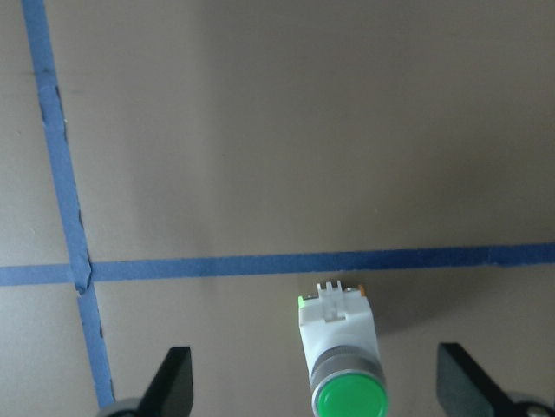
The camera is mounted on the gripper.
For the spot at pixel (530, 398) and the button at (342, 360), which is farther from the camera?

Out of the spot at pixel (530, 398) and the button at (342, 360), the one further from the camera is the spot at pixel (530, 398).

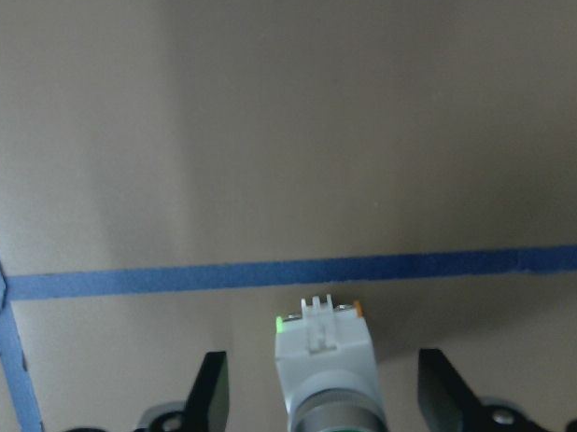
For the spot at pixel (303, 201) and the button at (324, 354), which is farther from the camera?

Out of the spot at pixel (303, 201) and the button at (324, 354), the one further from the camera is the spot at pixel (303, 201).

